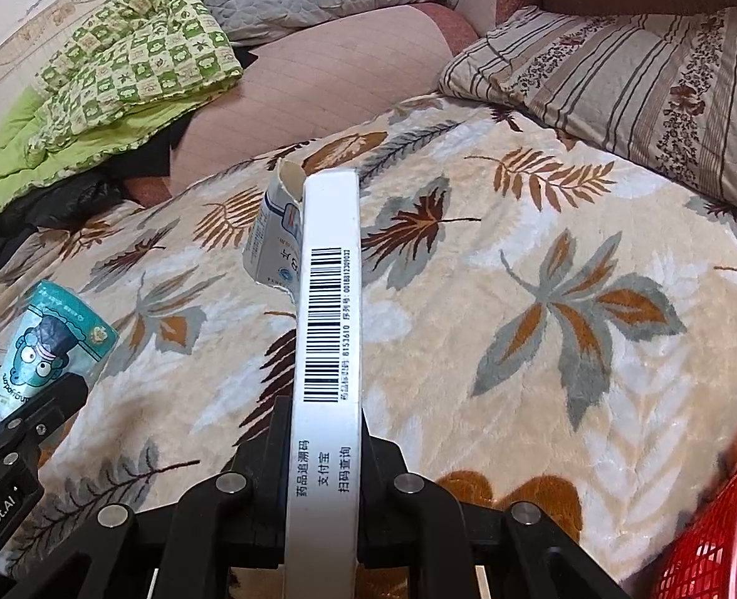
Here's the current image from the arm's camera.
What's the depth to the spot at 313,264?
8.5 cm
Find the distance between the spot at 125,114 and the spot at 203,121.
15.1 cm
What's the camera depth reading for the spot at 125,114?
53.8 cm
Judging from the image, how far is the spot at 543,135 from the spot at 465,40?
38.6 cm
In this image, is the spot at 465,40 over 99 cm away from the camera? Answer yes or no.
no
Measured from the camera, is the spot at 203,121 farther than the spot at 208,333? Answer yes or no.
yes
